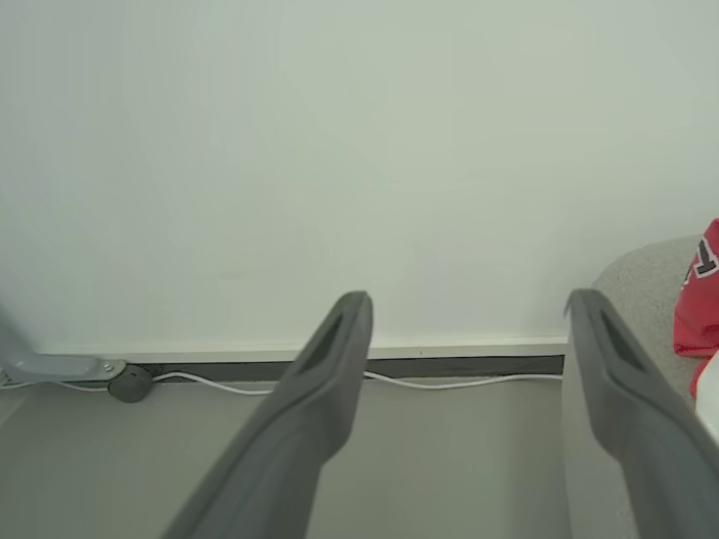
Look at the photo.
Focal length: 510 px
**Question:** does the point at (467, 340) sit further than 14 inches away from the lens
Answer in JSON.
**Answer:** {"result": true}

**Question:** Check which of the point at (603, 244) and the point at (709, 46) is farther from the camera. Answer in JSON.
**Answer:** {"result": "point at (603, 244)"}

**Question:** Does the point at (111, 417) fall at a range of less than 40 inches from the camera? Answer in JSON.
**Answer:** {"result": true}

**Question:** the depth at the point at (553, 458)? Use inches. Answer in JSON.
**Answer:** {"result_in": 22.2}

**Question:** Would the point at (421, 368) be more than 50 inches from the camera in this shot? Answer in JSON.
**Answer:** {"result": false}

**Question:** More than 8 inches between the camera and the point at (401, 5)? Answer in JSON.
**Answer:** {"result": true}

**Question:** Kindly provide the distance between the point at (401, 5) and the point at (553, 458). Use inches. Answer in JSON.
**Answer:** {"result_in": 20.3}

